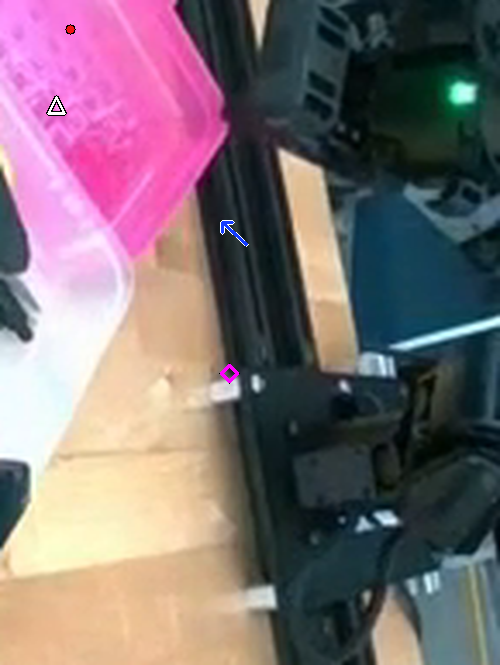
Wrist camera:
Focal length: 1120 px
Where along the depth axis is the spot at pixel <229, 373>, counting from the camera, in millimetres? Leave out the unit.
616
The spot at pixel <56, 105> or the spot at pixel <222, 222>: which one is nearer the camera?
spot at pixel <56, 105>
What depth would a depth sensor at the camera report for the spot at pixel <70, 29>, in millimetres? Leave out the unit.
544
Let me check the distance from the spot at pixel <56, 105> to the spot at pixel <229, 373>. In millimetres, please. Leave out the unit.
180
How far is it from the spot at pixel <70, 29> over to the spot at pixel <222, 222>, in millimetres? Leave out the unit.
145
